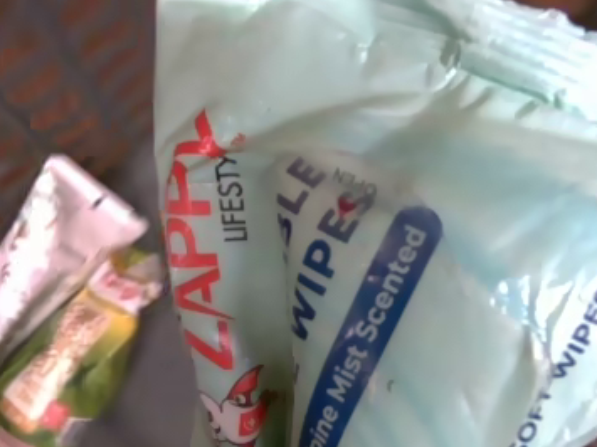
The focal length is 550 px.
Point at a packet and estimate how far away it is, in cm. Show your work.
Pixel: (26, 420)
Edge pixels: (39, 329), (114, 391)
Size in pixels = √((114 − 39)² + (391 − 329)²) = 97 px
Real size ≈ 5.4 cm
Depth = focal length × real size / size in pixels = 550 × 5.4 / 97 = 30.6 cm
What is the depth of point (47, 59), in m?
0.233
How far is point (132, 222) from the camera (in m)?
0.341
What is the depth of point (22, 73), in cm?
22.9
